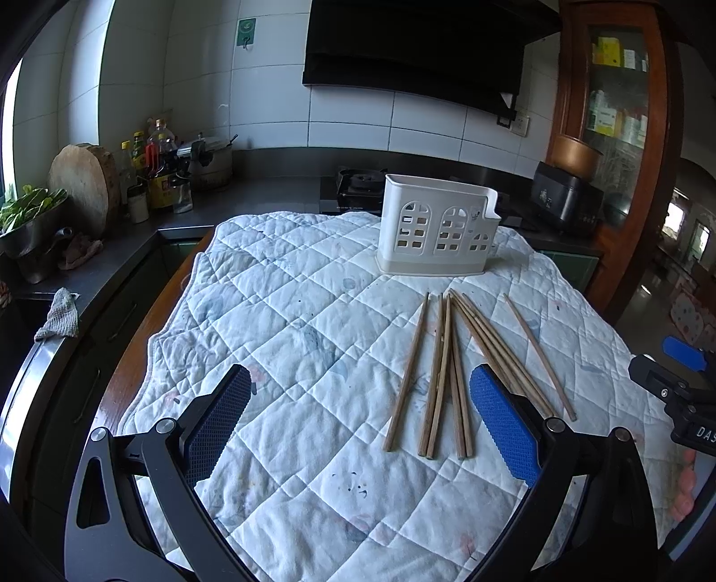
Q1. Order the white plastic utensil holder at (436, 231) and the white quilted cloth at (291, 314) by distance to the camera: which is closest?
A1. The white quilted cloth.

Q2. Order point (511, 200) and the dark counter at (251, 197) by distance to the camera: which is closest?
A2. The dark counter at (251, 197).

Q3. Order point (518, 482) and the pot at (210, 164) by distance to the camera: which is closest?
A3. Point (518, 482).

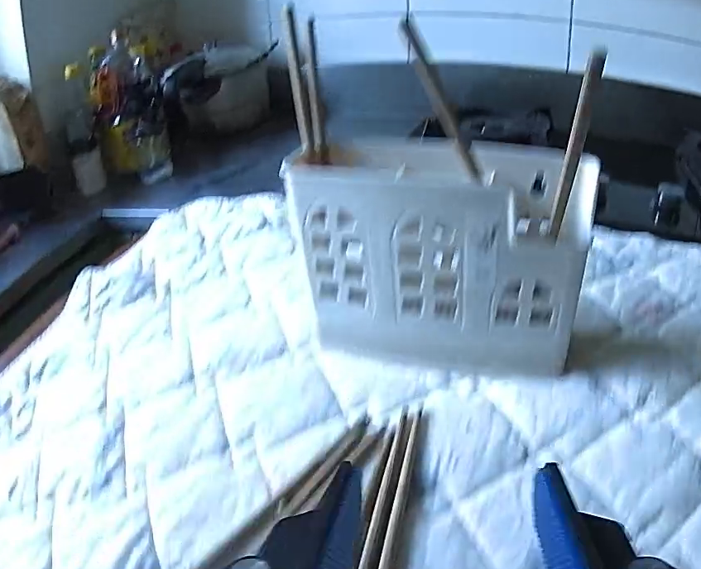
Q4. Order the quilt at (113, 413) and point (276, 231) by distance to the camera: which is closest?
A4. The quilt at (113, 413).

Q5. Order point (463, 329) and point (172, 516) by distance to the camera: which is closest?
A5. Point (172, 516).

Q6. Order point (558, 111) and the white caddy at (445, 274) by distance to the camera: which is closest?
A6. The white caddy at (445, 274).

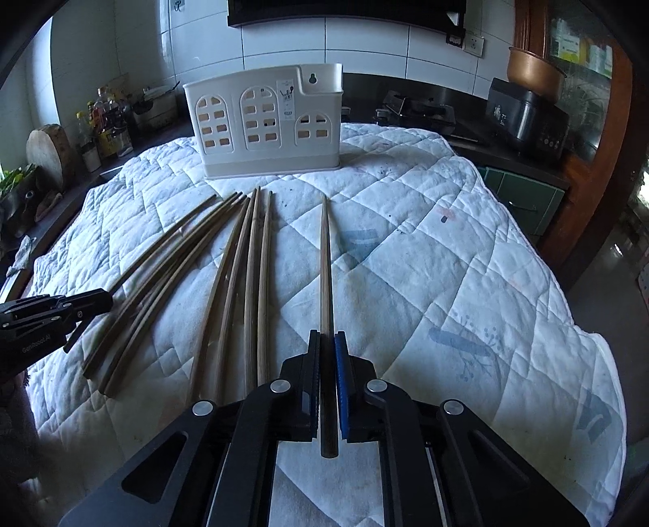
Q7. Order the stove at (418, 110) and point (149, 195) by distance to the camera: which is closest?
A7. Point (149, 195).

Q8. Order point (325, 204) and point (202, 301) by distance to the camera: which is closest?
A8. Point (202, 301).

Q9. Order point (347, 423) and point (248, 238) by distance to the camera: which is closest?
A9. Point (347, 423).

